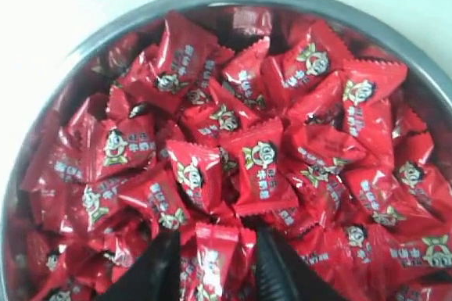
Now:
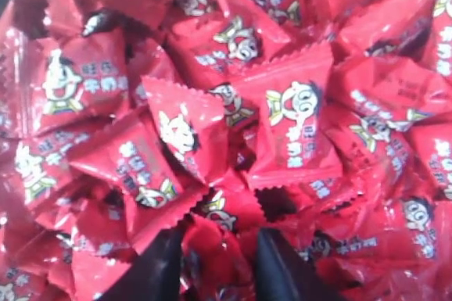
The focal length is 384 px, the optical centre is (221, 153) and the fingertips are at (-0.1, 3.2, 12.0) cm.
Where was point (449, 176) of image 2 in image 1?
[372, 204]
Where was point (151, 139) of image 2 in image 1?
[170, 182]
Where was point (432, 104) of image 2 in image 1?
[348, 154]
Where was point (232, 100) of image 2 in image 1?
[223, 156]
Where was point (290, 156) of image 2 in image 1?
[261, 190]
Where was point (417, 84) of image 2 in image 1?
[337, 141]
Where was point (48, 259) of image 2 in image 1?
[95, 274]
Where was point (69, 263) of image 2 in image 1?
[111, 276]
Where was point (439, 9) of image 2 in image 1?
[345, 97]
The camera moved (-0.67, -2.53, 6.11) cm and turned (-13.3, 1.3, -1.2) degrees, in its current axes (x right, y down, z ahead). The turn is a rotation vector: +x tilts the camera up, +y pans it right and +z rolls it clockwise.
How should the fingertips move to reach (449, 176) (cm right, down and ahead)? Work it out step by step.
In image 1: (372, 204)
Lens distortion: small
Corrected for the turn = (372, 204) rotated by (13.3, -1.3, 1.2) degrees = (361, 117)
Disparity in x = 361 − 449 = -88 px
Pixels from centre = 361 − 221 = 140 px
Depth = (focal length × move right − pixels from centre × move ahead) / disparity = (384 × (-0.67) − 140 × 6.11) / (-88) = (-257.28 − 855.4) / (-88) = -1112.68 / (-88) = 12.6 cm
Right of the camera = (x − centre x) × depth / focal length = (449 − 221) × 12.6 / 384 = 7.5 cm
Down from the camera = (y − centre y) × depth / focal length = (176 − 153) × 12.6 / 384 = 0.8 cm
Offset = (right, down, depth) − fingertips = (7.5, 0.8, 12.6) − (-0.1, 3.2, 12.0) = (7.6, -2.4, 0.6) cm
Between the fingers? no
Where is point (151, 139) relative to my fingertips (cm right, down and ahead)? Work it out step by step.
In image 1: (170, 182)
Lens distortion: small
Corrected for the turn = (170, 182) rotated by (13.3, -1.3, 1.2) degrees = (161, 91)
Disparity in y = 91 − 139 = -48 px
Pixels from centre = 91 − 153 = -62 px
Depth = (focal length × move down − pixels from centre × move ahead) / disparity = (384 × (-2.53) − (-62) × 6.11) / (-48) = (-971.52 − (-378.82)) / (-48) = -592.7 / (-48) = 12.3 cm
Right of the camera = (x − centre x) × depth / focal length = (151 − 221) × 12.3 / 384 = -2.2 cm
Down from the camera = (y − centre y) × depth / focal length = (139 − 153) × 12.3 / 384 = -0.4 cm
Offset = (right, down, depth) − fingertips = (-2.2, -0.4, 12.3) − (-0.1, 3.2, 12.0) = (-2.1, -3.6, 0.3) cm
Between the fingers? no
